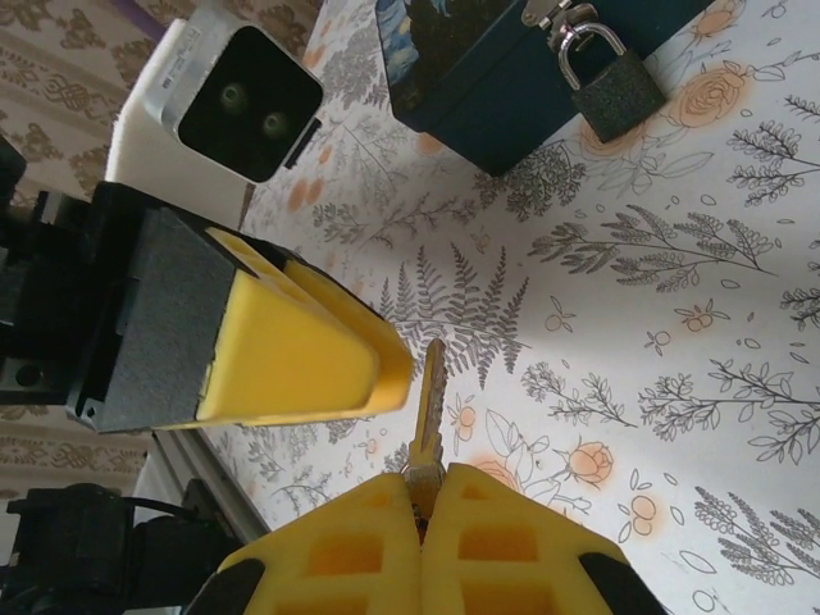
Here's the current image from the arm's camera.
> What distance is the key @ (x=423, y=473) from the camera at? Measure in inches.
Roughly 3.4 in.
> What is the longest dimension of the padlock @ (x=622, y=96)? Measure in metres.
About 0.052 m, I think.
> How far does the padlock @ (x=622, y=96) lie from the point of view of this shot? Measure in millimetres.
Depth: 220 mm.
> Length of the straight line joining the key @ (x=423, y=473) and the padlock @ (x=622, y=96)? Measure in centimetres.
Around 20.2 cm, point to point.
